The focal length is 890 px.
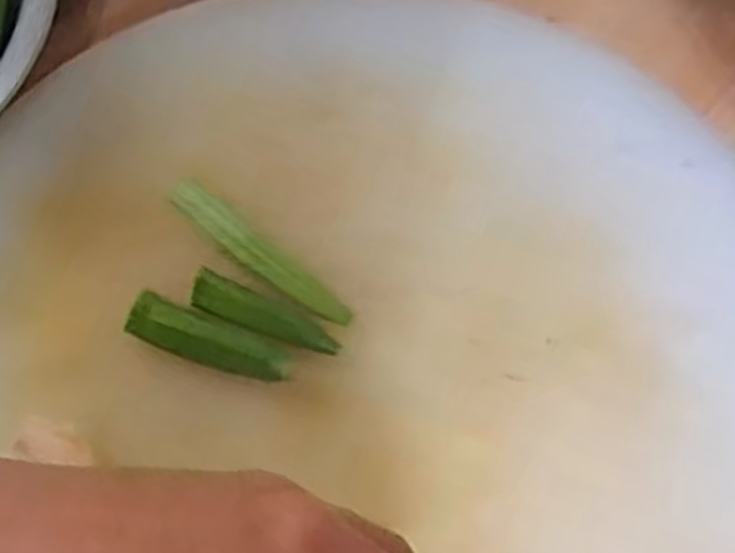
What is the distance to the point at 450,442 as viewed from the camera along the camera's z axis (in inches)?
15.16

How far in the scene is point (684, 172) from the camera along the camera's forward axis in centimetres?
44.5

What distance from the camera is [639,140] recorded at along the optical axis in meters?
0.448

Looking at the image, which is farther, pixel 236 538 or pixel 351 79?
pixel 351 79

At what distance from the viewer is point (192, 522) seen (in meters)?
0.218

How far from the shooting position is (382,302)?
0.409 meters

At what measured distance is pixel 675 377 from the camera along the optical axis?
0.404 meters

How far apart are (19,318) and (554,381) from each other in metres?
0.231

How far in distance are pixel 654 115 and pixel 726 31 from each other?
10.7cm

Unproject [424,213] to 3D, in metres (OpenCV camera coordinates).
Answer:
(0.025, -0.030, 0.430)

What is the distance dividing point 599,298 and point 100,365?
0.222 meters

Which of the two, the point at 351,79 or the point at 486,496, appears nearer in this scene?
the point at 486,496

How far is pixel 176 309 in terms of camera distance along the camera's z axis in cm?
36.9

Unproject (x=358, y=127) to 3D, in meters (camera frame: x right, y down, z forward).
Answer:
(-0.006, -0.073, 0.442)

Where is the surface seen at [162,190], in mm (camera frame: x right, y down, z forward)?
(-96, -40, 404)

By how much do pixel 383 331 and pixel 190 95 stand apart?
0.147 meters

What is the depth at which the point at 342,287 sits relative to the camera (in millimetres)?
408

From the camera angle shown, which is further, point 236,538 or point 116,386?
point 116,386

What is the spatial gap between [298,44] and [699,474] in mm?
266

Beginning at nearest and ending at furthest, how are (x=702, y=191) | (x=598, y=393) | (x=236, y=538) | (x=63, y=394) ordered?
(x=236, y=538)
(x=63, y=394)
(x=598, y=393)
(x=702, y=191)

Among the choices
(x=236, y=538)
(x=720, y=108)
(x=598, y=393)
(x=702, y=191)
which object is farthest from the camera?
(x=720, y=108)

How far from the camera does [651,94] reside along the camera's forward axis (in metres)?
0.461

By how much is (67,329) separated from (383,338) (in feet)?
0.456
